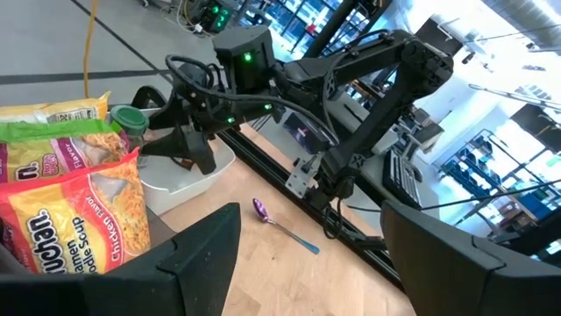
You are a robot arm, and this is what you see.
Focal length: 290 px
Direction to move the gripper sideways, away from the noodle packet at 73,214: right.
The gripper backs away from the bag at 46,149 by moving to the right.
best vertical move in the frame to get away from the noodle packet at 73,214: up
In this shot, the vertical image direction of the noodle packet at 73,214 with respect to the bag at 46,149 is down.
